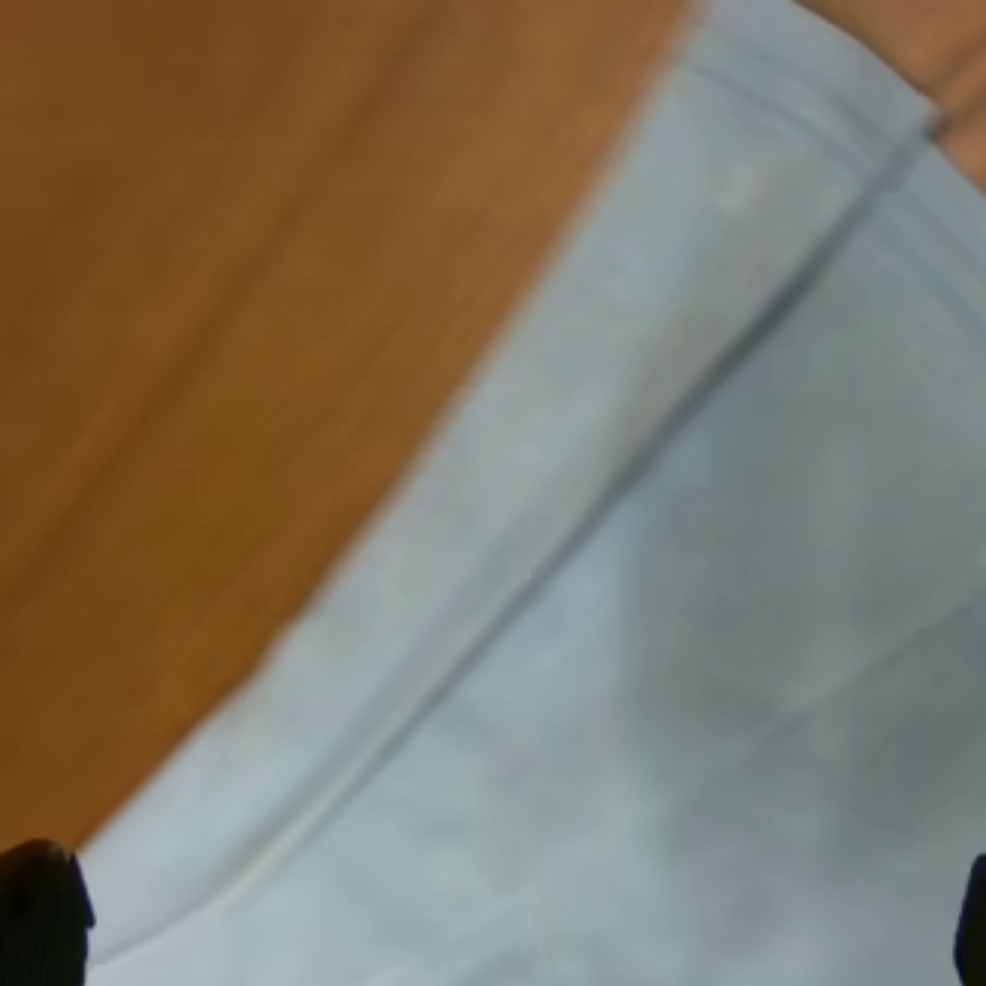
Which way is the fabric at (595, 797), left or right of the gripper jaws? Right.
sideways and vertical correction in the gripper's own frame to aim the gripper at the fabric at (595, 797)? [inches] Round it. Right 1 inch and down 3 inches.
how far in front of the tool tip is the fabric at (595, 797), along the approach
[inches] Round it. 4 inches.
